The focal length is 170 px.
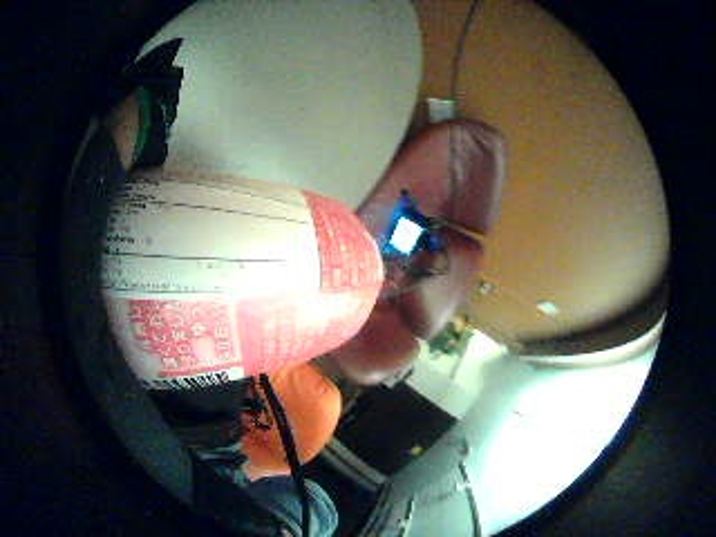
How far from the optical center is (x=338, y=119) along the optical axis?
0.829 ft

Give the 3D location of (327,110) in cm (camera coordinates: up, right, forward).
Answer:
(25.9, -6.2, 23.0)

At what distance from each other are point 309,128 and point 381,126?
18.5 centimetres

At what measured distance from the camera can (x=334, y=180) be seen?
12.22 inches

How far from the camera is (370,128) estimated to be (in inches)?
12.09

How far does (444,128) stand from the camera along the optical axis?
43.9 centimetres

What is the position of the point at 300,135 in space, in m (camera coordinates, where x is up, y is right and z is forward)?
(0.200, -0.101, 0.224)

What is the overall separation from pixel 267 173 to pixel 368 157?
0.222 meters

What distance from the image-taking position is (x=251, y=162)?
0.632 feet

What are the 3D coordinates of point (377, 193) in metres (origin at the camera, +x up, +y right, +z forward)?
(0.170, 0.035, 0.422)

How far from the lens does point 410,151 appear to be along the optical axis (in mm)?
441

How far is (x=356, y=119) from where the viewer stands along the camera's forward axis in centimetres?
27.5

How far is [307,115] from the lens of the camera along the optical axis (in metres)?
0.212

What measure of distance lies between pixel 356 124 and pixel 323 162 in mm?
113

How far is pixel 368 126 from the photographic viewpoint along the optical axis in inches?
11.82
